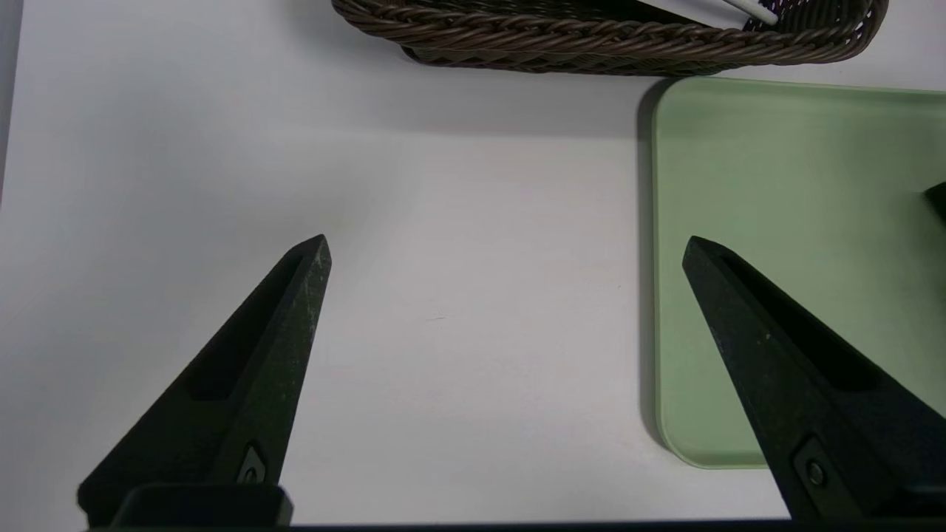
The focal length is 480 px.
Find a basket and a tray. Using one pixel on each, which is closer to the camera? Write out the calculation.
Basket: at (530, 35), depth ≈ 23.5 cm
Tray: at (800, 165), depth ≈ 34.5 cm
Depths: 23.5 < 34.5
Closer to the camera: basket
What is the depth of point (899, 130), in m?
0.35
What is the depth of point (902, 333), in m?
0.34
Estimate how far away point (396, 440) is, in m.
0.30
